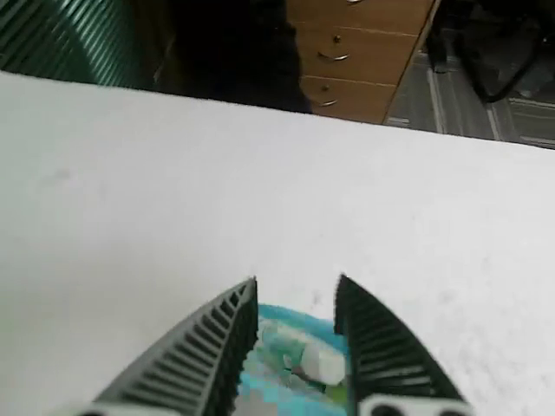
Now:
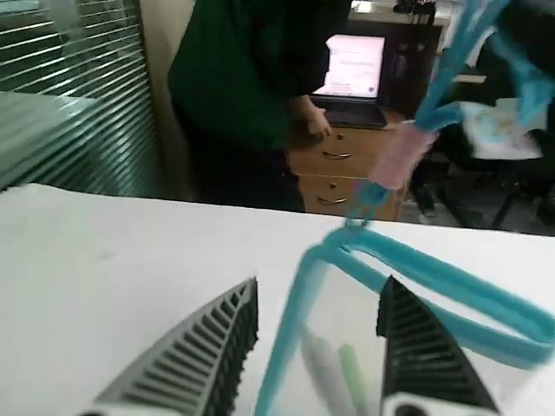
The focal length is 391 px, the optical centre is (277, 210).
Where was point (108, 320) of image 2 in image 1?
[78, 259]
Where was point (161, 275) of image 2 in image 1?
[134, 199]
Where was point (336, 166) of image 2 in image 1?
[343, 16]
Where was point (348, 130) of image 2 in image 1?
out of view
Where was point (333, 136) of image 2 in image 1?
out of view
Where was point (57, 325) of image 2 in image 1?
[21, 265]
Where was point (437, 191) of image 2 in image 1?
[454, 39]
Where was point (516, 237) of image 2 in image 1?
[541, 150]
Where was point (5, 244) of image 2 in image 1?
out of view
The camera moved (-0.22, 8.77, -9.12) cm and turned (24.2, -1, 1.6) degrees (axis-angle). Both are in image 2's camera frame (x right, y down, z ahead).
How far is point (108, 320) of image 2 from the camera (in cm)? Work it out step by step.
In image 1: (78, 259)
Lens distortion: small
Without the rotation = (78, 259) rotated by (-24.2, 1, -1.6) degrees = (59, 454)
Parallax in y = 454 - 320 = 134 px
Pixels from centre = 454 - 210 = 244 px
Depth = (focal length * move down - pixels from centre * move ahead) / parallax = (391 * 8.77 - 244 * (-9.12)) / 134 = (3429.07 - (-2225.28)) / 134 = 5654.35 / 134 = 42.2 cm
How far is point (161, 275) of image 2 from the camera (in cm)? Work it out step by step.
In image 1: (134, 199)
Lens distortion: small
Without the rotation = (134, 199) rotated by (-24.2, 1, -1.6) degrees = (132, 377)
Parallax in y = 377 - 275 = 102 px
Pixels from centre = 377 - 210 = 167 px
Depth = (focal length * move down - pixels from centre * move ahead) / parallax = (391 * 8.77 - 167 * (-9.12)) / 102 = (3429.07 - (-1523.04)) / 102 = 4952.11 / 102 = 48.6 cm
